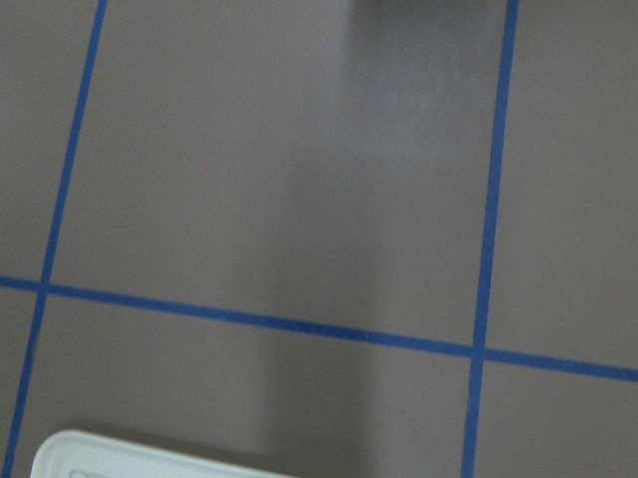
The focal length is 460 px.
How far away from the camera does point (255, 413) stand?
1.302ft

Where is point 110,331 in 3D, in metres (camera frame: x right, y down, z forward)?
(-0.192, 0.086, 0.421)

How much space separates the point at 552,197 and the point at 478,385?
0.171 m

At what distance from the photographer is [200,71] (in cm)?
44.2

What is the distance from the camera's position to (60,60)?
1.516 ft

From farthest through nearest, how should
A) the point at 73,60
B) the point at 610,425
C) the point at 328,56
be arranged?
the point at 73,60
the point at 328,56
the point at 610,425

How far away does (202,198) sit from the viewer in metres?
0.426

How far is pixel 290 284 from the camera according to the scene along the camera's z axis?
0.407m

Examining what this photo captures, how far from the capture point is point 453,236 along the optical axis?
0.396 metres

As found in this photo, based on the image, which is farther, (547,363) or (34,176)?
(34,176)

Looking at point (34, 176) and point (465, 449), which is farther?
point (34, 176)

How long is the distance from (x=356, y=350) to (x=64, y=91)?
0.380 m

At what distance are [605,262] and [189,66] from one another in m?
0.412

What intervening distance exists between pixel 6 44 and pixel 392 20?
39.3 cm

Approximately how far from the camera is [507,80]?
40.7cm

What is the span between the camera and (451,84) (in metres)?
0.412

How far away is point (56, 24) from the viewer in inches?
18.41

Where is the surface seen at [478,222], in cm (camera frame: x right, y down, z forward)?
(13.6, -1.3, 39.5)

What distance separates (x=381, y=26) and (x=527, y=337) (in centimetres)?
30.5

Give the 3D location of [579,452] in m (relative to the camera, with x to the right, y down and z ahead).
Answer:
(0.207, 0.172, 0.364)

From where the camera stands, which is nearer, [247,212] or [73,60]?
[247,212]

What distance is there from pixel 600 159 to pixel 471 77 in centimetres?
13.1

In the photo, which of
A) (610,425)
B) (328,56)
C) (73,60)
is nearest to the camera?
(610,425)
